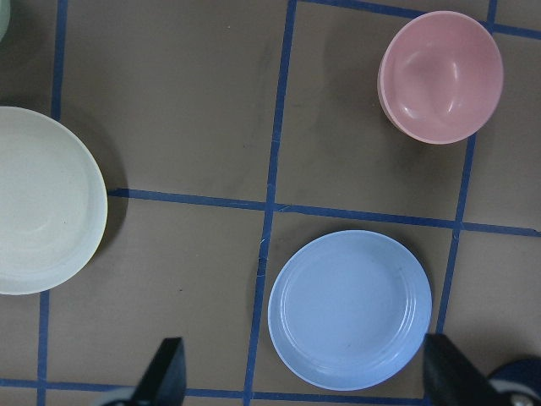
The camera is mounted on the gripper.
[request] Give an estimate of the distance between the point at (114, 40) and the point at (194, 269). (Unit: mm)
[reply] about 271 millimetres
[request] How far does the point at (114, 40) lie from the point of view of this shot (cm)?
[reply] about 42.7 centimetres
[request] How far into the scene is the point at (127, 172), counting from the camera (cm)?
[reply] about 44.5 centimetres
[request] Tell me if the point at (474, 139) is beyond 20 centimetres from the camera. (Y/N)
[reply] Y
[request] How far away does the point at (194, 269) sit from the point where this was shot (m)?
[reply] about 0.467 metres
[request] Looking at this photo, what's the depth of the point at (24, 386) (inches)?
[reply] about 18.3 inches
